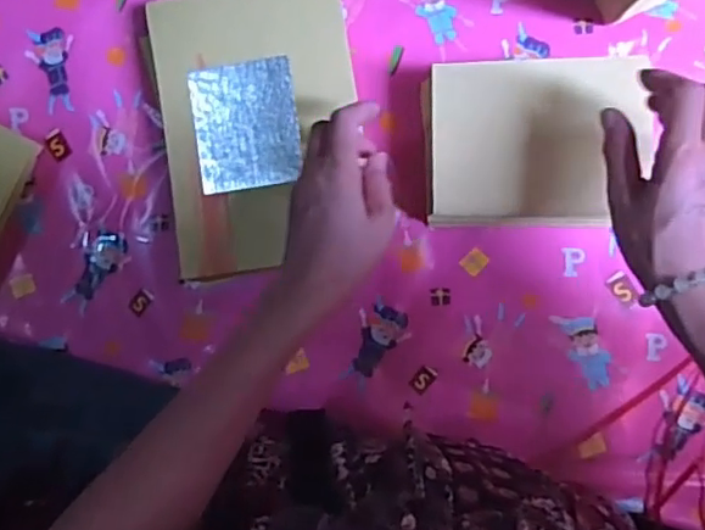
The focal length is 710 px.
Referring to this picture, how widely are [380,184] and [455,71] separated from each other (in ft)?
0.403

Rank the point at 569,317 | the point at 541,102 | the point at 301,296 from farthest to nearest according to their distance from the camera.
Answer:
the point at 569,317 > the point at 541,102 > the point at 301,296

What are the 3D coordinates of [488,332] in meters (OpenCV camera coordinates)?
(0.112, 0.053, 0.604)

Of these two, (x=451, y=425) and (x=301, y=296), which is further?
(x=451, y=425)

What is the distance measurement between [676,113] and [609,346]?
23.7 cm

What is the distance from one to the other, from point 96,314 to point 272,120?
231 mm

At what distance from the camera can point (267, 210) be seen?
1.902ft

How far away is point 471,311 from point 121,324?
0.299 m

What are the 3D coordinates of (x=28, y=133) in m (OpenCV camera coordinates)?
(-0.287, -0.117, 0.615)

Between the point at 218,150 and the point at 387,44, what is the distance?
0.171m

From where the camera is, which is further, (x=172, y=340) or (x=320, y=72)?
(x=172, y=340)

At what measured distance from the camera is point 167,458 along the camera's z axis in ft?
1.319

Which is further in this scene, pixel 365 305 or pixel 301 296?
pixel 365 305

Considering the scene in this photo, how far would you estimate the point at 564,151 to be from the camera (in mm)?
526

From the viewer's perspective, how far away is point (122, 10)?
1.974ft

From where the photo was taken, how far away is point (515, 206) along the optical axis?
536mm

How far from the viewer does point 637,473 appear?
0.598 m

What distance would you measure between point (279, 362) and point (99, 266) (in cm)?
26.0

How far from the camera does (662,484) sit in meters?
0.590

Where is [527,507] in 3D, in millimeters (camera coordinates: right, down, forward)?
(108, 147, 465)

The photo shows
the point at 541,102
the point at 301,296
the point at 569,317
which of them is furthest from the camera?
the point at 569,317

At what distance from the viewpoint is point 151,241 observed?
619 millimetres

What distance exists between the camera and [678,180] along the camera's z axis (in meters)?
0.410
